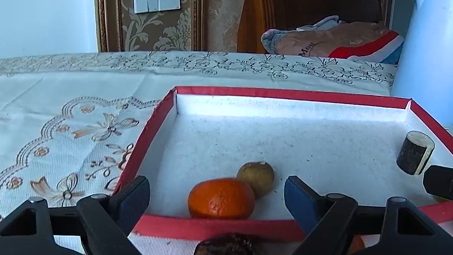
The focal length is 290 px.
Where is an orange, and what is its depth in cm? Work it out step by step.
Position in the image: (217, 198)
Endpoints: (187, 198), (254, 198)
Apparent span = 254 − 187 = 67 px
True span ≈ 4.3 cm
Distance = focal length × true span ÷ apparent span = 290 × 4.3 ÷ 67 = 18.6 cm
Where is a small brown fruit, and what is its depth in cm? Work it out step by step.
Position in the image: (257, 174)
Endpoints: (245, 163), (271, 189)
Apparent span = √((271 − 245)² + (189 − 163)²) = 37 px
True span ≈ 2.9 cm
Distance = focal length × true span ÷ apparent span = 290 × 2.9 ÷ 37 = 22.7 cm
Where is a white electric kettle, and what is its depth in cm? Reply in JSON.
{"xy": [440, 68], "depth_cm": 31.5}
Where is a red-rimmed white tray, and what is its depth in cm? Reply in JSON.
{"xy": [340, 141], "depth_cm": 29.2}
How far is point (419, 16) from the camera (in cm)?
33.0
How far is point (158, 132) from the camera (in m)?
0.271
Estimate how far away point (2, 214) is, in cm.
17.7
